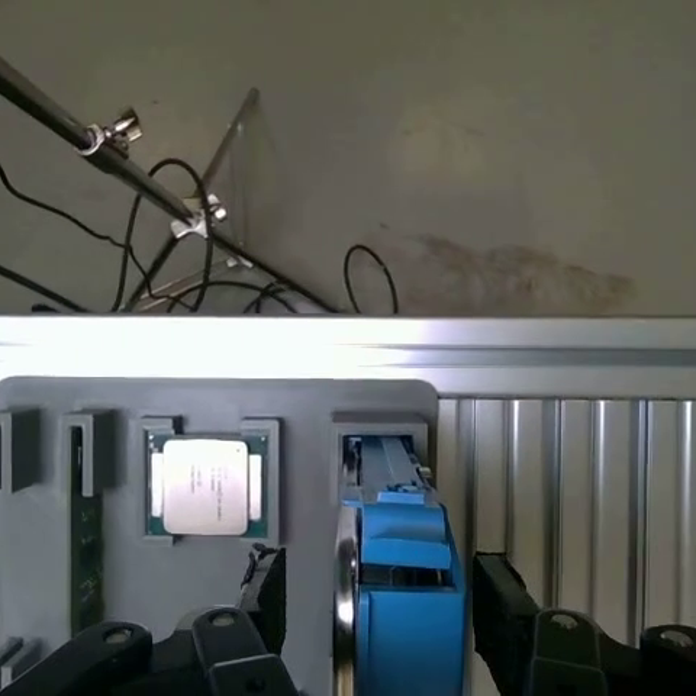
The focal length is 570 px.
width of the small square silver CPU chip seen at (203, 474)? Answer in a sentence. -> To fit around the small square silver CPU chip seen at (203, 474), the fingers should spread 3.7 cm.
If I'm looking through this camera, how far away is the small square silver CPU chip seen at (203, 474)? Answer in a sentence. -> The depth of the small square silver CPU chip seen at (203, 474) is 24.7 cm.
